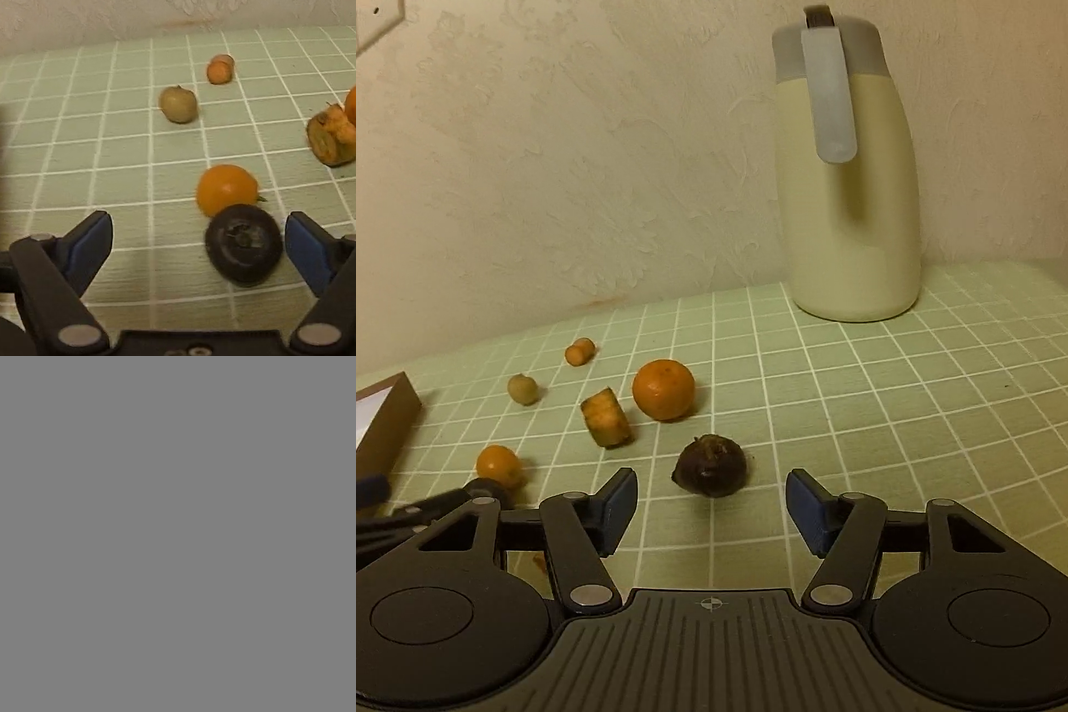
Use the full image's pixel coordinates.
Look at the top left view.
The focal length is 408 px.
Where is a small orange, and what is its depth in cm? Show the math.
Position in the image: (226, 187)
Edges: (195, 196), (256, 179)
Size in the image = √((256 - 195)² + (196 - 179)²) = 63 px
True size ≈ 3.3 cm
Depth = focal length × true size / size in the image = 408 × 3.3 / 63 = 21.4 cm
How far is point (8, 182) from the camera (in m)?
0.25
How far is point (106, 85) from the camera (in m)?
0.35
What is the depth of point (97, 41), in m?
0.45
